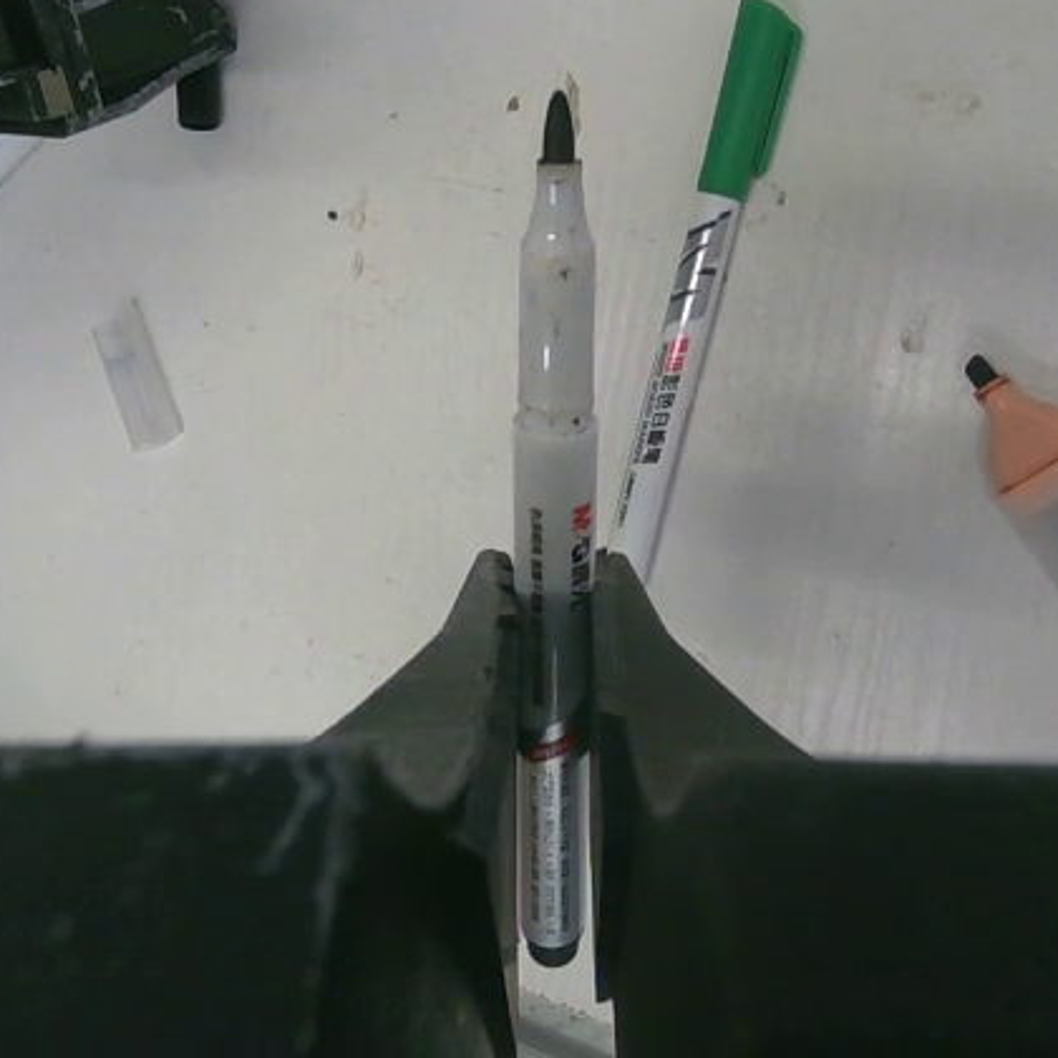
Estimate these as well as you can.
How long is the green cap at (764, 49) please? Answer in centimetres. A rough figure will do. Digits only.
4
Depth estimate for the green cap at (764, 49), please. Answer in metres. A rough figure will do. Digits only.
0.21
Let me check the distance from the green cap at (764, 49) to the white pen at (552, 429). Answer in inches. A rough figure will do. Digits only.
5
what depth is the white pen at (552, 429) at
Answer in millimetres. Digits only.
110
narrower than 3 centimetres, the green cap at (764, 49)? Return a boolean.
True
